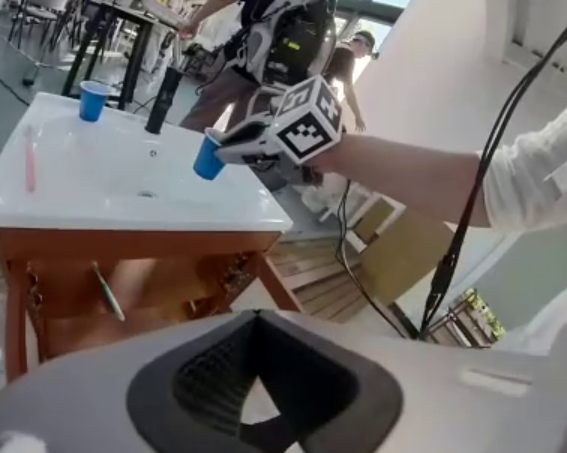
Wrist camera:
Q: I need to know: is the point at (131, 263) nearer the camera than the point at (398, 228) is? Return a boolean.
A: True
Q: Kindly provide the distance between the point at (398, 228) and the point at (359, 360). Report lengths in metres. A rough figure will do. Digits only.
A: 2.4
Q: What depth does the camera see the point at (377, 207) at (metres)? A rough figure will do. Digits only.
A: 2.3
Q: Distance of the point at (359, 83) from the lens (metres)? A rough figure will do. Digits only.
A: 2.3
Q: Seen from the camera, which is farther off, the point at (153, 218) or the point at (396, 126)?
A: point at (396, 126)
